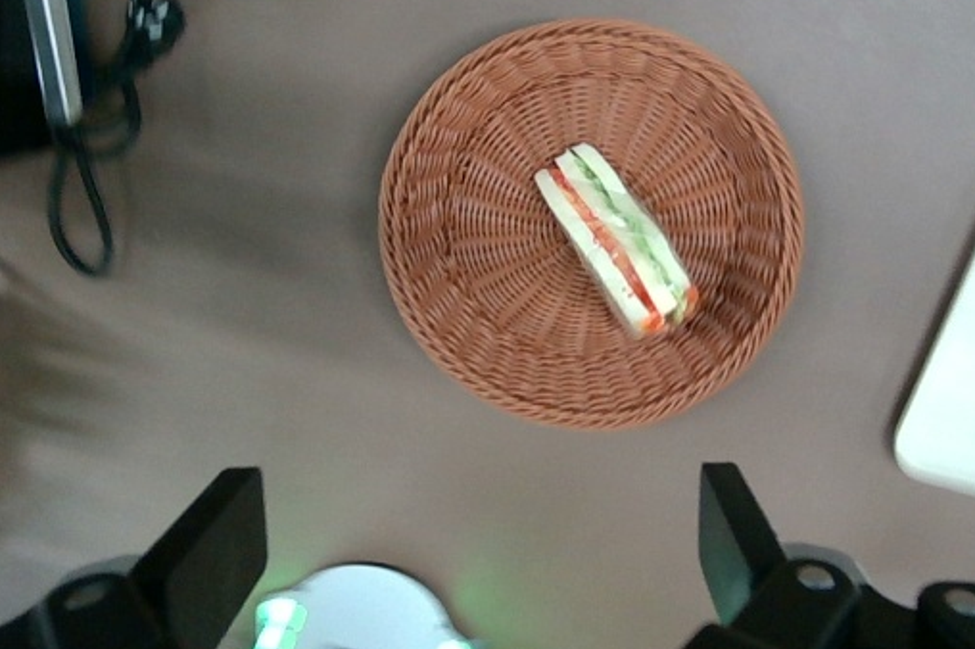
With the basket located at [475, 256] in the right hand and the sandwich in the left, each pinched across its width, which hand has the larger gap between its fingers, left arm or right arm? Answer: Right arm.
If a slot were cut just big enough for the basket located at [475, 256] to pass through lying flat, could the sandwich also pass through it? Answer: Yes.
